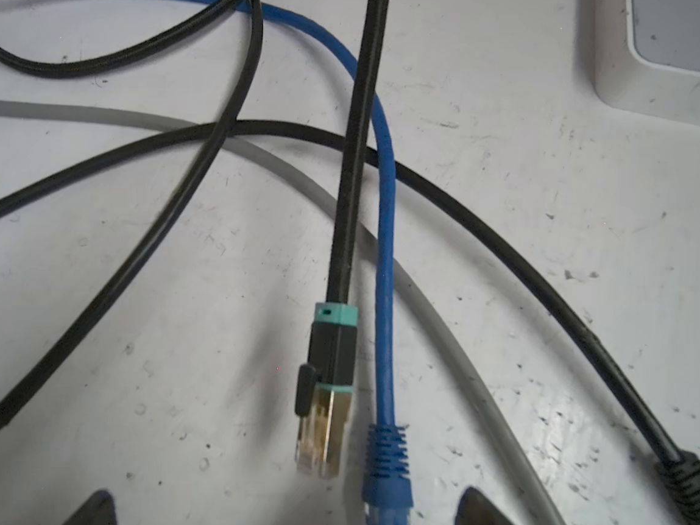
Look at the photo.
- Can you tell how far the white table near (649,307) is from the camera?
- approximately 178 millimetres
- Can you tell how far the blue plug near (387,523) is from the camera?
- approximately 123 millimetres
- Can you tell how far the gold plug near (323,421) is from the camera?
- approximately 105 millimetres
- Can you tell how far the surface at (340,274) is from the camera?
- approximately 118 millimetres
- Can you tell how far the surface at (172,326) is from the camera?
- approximately 147 millimetres
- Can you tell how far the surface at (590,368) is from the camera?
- approximately 164 millimetres
